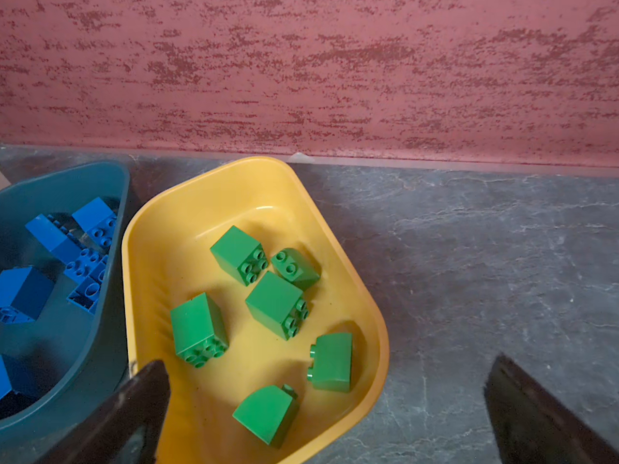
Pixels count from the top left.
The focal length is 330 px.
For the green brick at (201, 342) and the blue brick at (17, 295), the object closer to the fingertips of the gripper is the green brick.
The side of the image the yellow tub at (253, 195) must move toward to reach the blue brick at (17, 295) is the left.
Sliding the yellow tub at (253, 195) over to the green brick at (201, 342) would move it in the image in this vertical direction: down.
